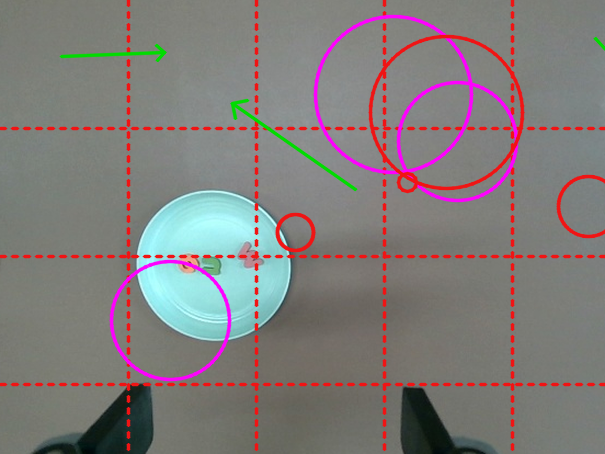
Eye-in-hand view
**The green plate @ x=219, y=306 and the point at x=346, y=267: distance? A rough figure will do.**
about 179 mm

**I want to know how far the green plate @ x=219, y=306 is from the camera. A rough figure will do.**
about 569 mm

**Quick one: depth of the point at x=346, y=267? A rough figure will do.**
about 568 mm

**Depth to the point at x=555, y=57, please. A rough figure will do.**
about 533 mm

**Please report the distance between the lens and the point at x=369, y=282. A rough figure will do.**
about 569 mm

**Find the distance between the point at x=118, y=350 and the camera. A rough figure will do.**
about 585 mm

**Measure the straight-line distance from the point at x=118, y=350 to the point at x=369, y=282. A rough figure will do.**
about 360 mm

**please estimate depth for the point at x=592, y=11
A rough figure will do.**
about 526 mm

